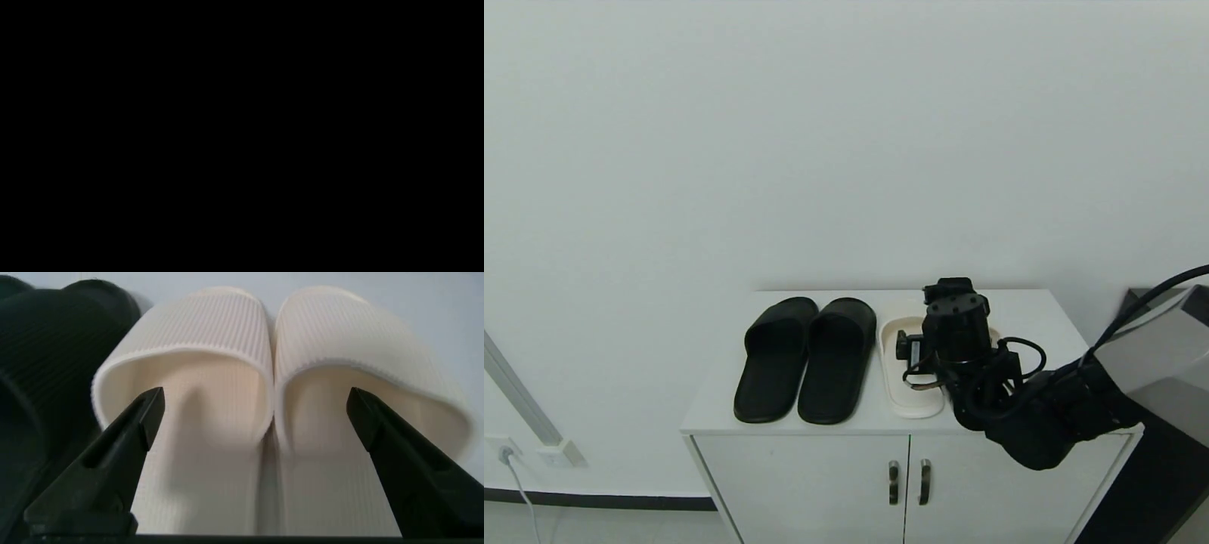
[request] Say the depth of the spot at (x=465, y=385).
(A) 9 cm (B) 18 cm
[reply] (B) 18 cm
